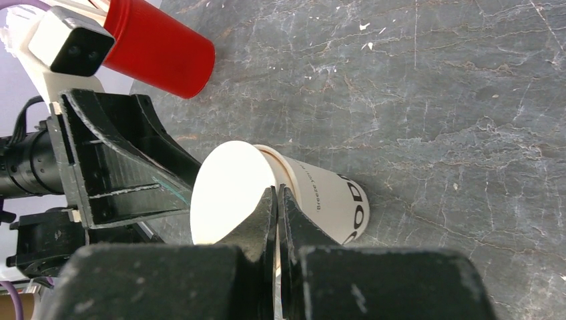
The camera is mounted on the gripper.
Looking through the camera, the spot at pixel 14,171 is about 22.9 cm away.
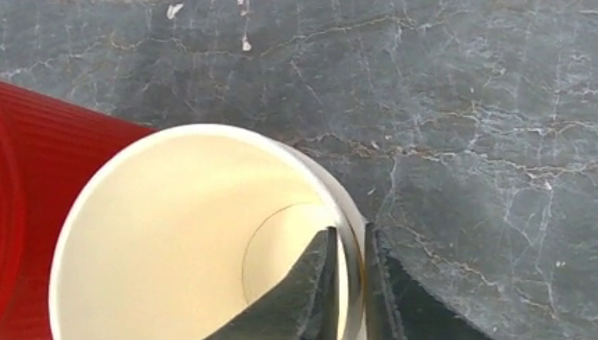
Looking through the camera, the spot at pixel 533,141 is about 25.6 cm away.
